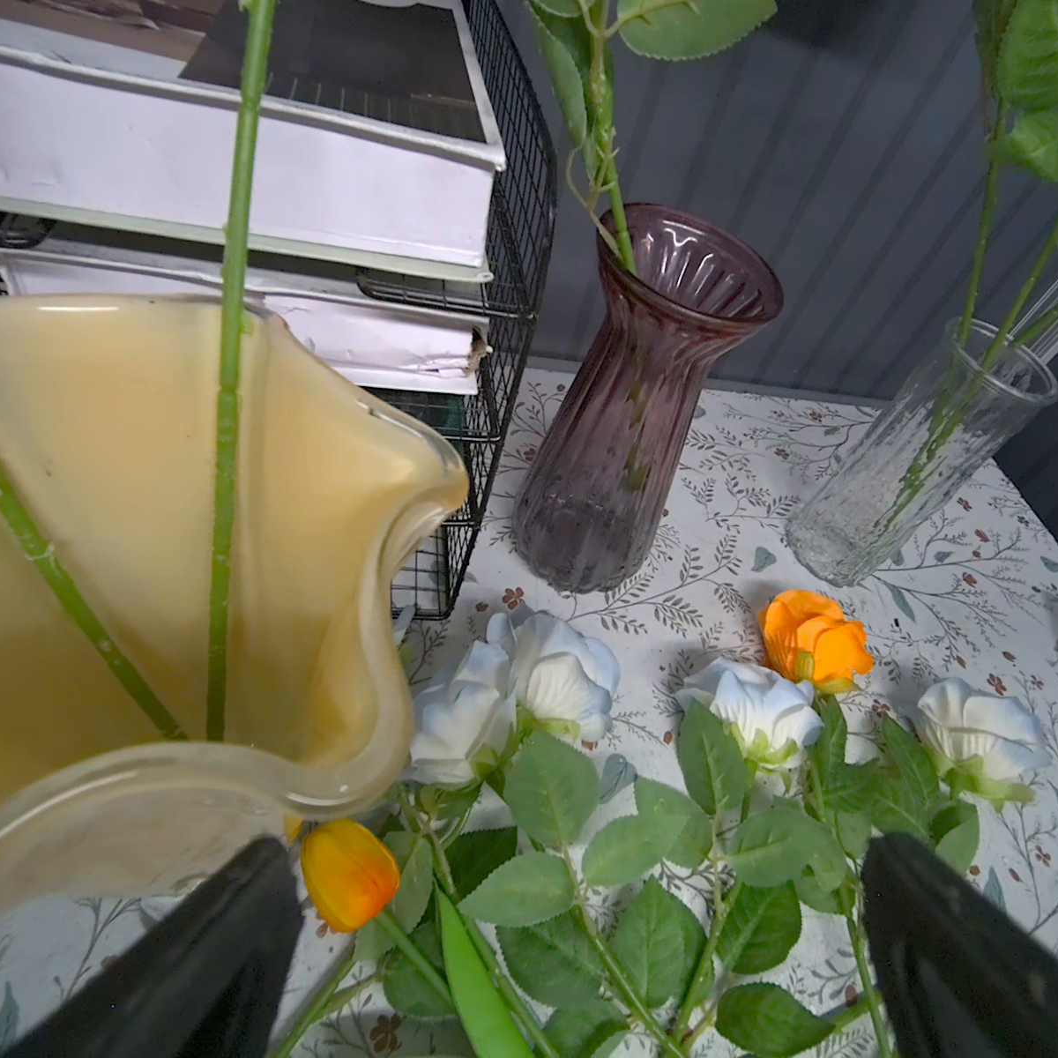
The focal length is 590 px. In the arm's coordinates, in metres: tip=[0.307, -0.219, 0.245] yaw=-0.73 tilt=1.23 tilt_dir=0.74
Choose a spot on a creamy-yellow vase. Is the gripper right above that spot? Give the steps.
Creamy-yellow vase: at (3, 549)
Spot straight below the gripper: (438, 1015)
Gap right in the image ~ -0.141 m
Gap up in the image ~ 0.074 m
Image right, in the arm's axes = (cos(yaw), sin(yaw)) = (cos(-0.73), sin(-0.73)) = (0.745, -0.667)
Image up, in the arm's axes = (-sin(yaw), cos(yaw)) = (0.667, 0.745)
Move = gap right * image right + gap up * image up = -0.141 * (0.745, -0.667) + 0.074 * (0.667, 0.745) = (-0.056, 0.149) m
Goal = tip + move = (0.307, -0.219) + (-0.056, 0.149) = (0.251, -0.070) m
Length of the move = sqrt((-0.056)**2 + 0.149**2) = 0.159 m
Lined up (within 0.02 m)? 0.159 >= 0.02, so no
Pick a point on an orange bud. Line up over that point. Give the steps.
Orange bud: at (348, 871)
Spot straight below the gripper: (438, 1015)
Gap right in the image ~ -0.046 m
Gap up in the image ~ 0.043 m
Image right, in the arm's axes = (cos(yaw), sin(yaw)) = (cos(-0.73), sin(-0.73)) = (0.745, -0.667)
Image up, in the arm's axes = (-sin(yaw), cos(yaw)) = (0.667, 0.745)
Move = gap right * image right + gap up * image up = -0.046 * (0.745, -0.667) + 0.043 * (0.667, 0.745) = (-0.006, 0.063) m
Goal = tip + move = (0.307, -0.219) + (-0.006, 0.063) = (0.301, -0.156) m
Length of the move = sqrt((-0.006)**2 + 0.063**2) = 0.063 m
Lined up already (within 0.02 m)? 0.063 >= 0.02, so no
